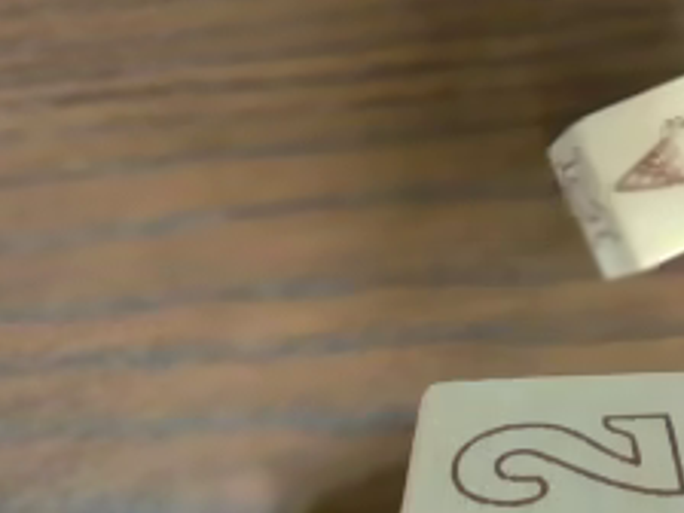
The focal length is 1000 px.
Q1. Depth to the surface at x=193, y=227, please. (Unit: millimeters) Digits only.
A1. 207

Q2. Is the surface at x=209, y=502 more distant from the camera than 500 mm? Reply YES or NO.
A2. NO.

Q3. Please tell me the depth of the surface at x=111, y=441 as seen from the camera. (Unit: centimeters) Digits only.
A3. 20.4

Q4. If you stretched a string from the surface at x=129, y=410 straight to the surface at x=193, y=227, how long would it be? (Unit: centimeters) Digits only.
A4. 3.7

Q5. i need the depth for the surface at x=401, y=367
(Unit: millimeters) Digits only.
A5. 203

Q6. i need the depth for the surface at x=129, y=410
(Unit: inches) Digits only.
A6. 8.1

